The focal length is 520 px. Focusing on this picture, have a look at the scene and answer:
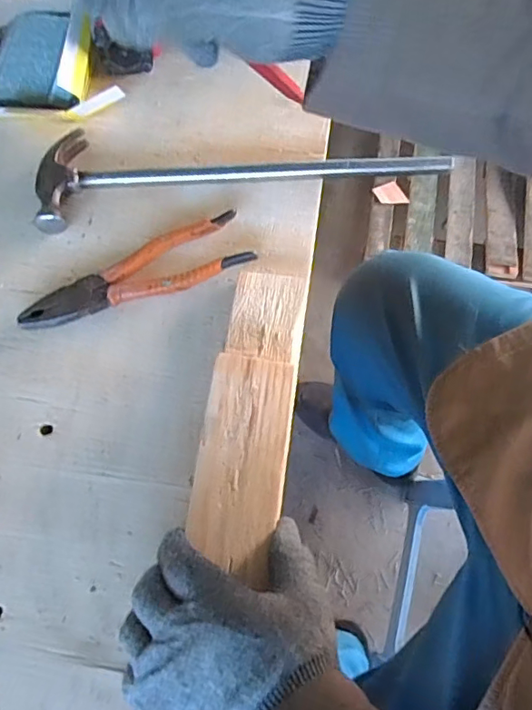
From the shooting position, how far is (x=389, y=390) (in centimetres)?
59.8

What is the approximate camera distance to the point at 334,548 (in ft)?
3.015

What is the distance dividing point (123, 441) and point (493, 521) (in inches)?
11.48

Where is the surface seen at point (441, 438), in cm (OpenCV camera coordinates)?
(16.0, 7.6, 47.7)

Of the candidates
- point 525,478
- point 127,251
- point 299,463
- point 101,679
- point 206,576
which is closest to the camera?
point 206,576

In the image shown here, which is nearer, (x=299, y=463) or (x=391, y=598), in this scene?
(x=391, y=598)

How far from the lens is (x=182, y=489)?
0.383 metres

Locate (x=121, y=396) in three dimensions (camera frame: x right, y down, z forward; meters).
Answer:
(-0.114, 0.032, 0.411)

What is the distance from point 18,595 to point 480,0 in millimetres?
444

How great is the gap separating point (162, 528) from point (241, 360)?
0.133 metres

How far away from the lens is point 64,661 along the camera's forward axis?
1.141ft

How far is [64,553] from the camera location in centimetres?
37.2

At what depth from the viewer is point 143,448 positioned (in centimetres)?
39.5

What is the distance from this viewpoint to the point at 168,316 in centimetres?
43.1

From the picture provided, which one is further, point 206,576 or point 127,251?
point 127,251

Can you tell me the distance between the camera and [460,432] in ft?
1.548

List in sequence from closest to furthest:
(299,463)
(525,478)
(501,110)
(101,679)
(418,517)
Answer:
(501,110) → (101,679) → (525,478) → (418,517) → (299,463)

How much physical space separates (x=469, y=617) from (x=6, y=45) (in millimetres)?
686

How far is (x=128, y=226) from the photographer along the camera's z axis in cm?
46.4

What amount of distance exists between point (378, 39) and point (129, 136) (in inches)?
12.53

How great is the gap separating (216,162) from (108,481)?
29.7 centimetres

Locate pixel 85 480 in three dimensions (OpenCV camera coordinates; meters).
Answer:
(-0.134, 0.093, 0.388)

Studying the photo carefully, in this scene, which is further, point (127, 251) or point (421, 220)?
point (421, 220)
